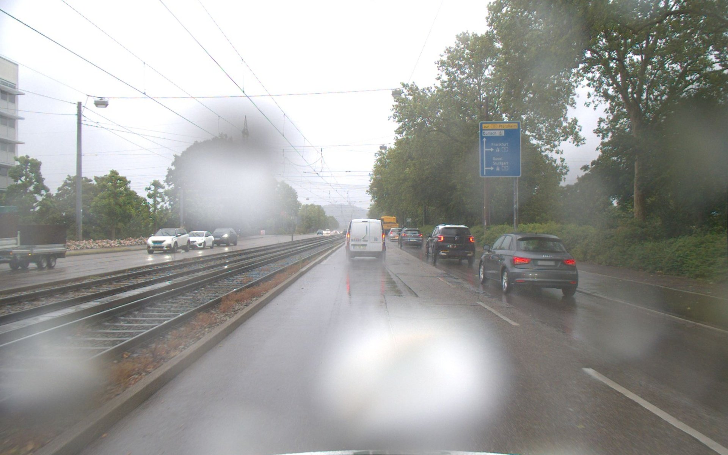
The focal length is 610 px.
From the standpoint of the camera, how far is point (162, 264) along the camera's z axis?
1038 inches

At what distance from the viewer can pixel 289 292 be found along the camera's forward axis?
1390 cm

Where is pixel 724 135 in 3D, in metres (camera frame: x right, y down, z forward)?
(11.97, -2.86, 20.71)

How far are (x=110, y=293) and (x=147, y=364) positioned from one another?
8247 mm

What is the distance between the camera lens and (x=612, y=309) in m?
12.6

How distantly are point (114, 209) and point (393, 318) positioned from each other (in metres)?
51.3

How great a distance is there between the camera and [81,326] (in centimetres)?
967

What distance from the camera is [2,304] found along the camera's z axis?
12.8m

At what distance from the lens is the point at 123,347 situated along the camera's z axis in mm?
8733

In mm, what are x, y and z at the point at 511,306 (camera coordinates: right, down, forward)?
(2814, 1563, 12147)

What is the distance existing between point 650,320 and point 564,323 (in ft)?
9.08

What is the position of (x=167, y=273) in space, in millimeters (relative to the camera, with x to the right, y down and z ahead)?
(-7355, 1730, 22200)

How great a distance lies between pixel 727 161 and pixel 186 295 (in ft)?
61.2

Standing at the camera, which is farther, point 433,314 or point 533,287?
point 533,287

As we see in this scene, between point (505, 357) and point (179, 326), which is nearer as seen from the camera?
point (505, 357)

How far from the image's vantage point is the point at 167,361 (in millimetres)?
7202

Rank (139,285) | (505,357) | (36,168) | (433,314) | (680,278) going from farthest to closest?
(36,168) → (680,278) → (139,285) → (433,314) → (505,357)

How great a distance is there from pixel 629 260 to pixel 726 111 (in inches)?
241

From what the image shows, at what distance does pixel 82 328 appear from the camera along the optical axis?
9.60 meters

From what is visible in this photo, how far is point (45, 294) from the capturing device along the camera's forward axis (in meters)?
14.7

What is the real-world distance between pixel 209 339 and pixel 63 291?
31.6 ft

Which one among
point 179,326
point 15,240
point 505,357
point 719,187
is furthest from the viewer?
point 15,240

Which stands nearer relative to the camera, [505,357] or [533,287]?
[505,357]
